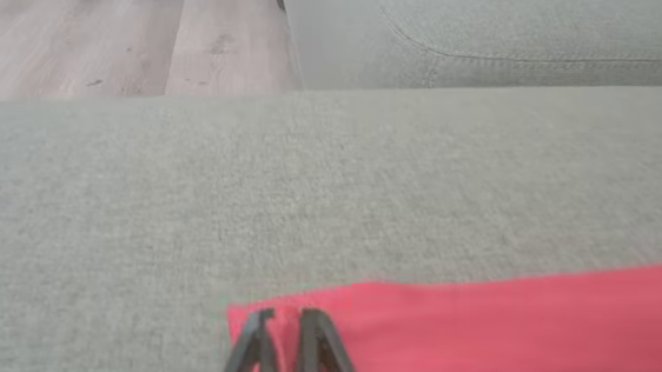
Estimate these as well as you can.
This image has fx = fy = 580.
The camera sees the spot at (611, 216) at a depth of 21.1 centimetres.
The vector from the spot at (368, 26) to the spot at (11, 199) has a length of 45.8 centimetres.
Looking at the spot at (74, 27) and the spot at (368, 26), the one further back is the spot at (74, 27).
